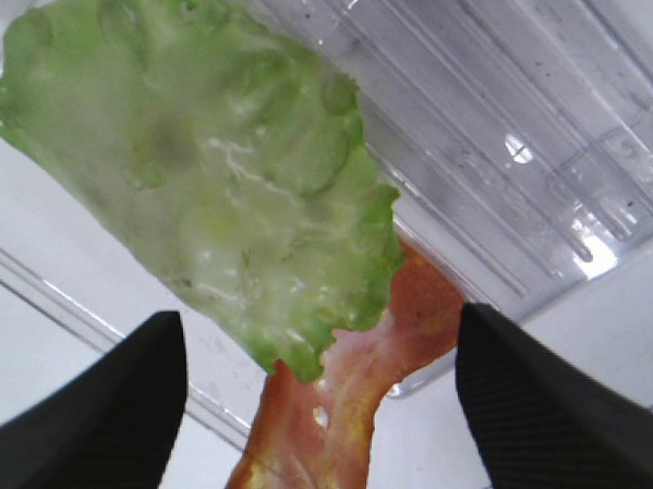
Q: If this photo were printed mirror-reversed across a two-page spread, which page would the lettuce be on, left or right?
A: Right
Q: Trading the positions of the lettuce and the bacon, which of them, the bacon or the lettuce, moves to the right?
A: The lettuce
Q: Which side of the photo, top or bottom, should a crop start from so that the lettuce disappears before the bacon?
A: Top
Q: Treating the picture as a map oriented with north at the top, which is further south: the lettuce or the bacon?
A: The bacon
